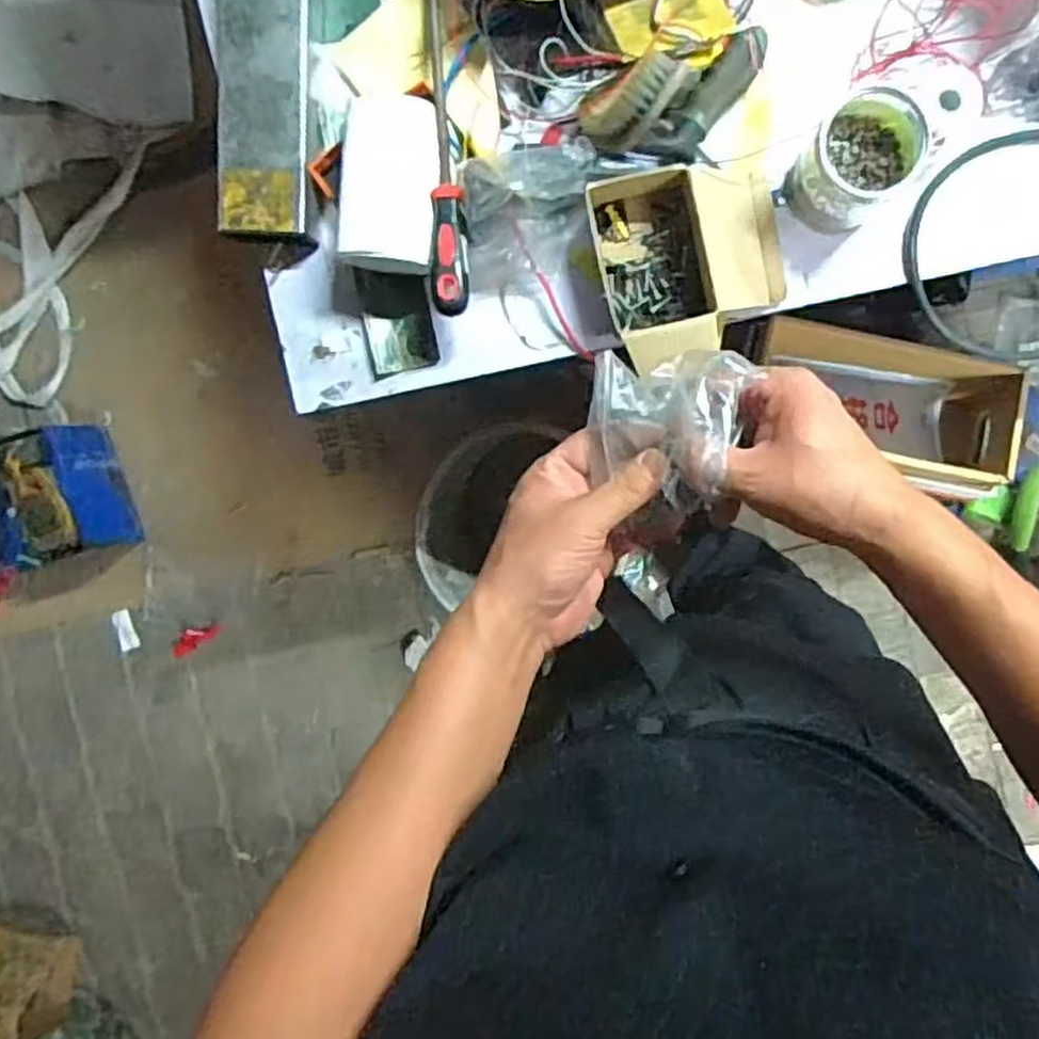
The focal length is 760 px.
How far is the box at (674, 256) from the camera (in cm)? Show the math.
Edge pixels: (671, 166), (707, 350)
Real size ≈ 16.2 cm
Size in the image = √((707 - 671)² + (350 - 166)²) = 187 px
Depth = focal length × real size / size in the image = 760 × 16.2 / 187 = 65.8 cm
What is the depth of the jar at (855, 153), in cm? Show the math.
Edge pixels: (797, 218), (914, 103)
Real size ≈ 13.6 cm
Size in the image = √((914 - 797)² + (218 - 103)²) = 164 px
Depth = focal length × real size / size in the image = 760 × 13.6 / 164 = 63.0 cm
